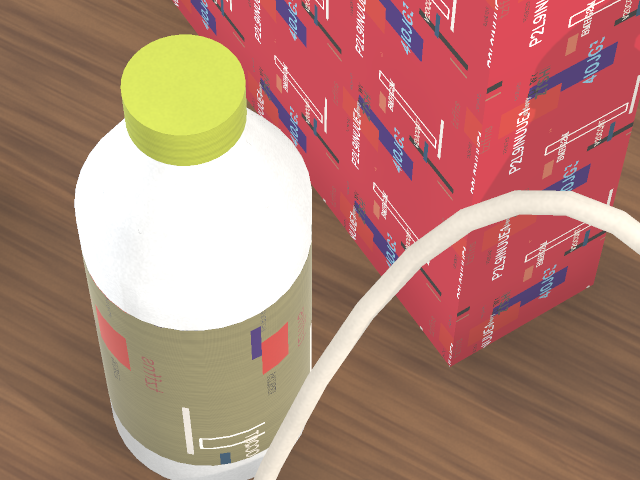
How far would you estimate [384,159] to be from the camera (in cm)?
57.5

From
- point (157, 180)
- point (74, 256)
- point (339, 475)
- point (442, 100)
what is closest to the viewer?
point (157, 180)

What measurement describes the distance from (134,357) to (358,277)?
119mm

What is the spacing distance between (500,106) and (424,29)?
2.8 centimetres

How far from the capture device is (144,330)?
1.683 ft

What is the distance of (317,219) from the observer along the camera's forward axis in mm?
641

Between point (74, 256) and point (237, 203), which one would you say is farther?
point (74, 256)

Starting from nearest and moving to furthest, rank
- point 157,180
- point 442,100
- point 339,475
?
point 157,180
point 442,100
point 339,475

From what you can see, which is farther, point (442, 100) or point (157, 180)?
point (442, 100)

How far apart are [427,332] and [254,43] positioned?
0.358 feet

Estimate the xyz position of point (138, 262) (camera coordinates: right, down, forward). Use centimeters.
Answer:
(-4.6, 0.6, 49.2)

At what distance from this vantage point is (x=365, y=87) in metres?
0.56

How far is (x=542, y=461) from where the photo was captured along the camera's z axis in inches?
23.46

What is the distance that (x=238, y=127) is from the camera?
471mm

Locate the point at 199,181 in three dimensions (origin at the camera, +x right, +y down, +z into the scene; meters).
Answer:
(-0.030, -0.014, 0.478)

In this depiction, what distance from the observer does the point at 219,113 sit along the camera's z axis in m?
0.46

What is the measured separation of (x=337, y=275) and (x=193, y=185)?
6.25 inches

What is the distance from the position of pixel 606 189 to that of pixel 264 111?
0.13 metres

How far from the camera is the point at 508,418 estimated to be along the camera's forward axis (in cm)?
60.4

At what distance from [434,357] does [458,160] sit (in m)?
0.11

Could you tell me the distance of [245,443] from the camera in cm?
57.0

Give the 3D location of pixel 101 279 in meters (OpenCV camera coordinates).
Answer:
(-0.057, 0.010, 0.507)
